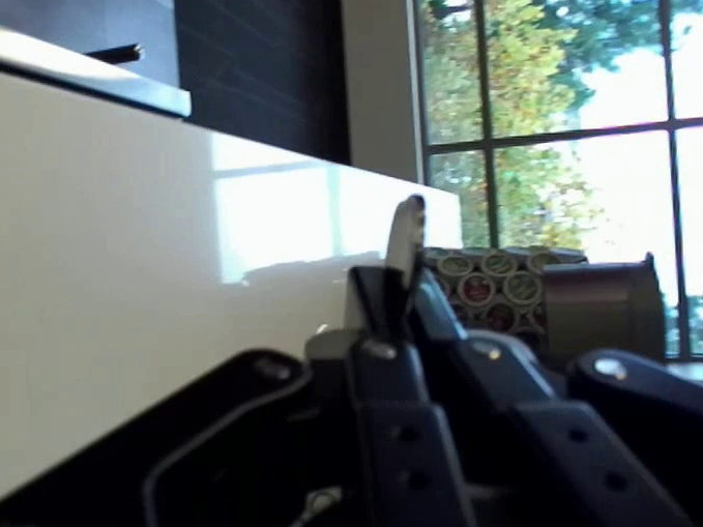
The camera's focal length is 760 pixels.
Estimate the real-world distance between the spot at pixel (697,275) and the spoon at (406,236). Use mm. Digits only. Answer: 4176
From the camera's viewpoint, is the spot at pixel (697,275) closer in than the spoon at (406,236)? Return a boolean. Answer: False
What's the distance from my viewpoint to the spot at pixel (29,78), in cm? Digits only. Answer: 36.0
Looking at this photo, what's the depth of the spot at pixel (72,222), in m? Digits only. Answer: 0.325
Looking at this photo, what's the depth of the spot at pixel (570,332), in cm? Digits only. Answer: 93.2
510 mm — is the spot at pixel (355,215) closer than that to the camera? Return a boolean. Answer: False
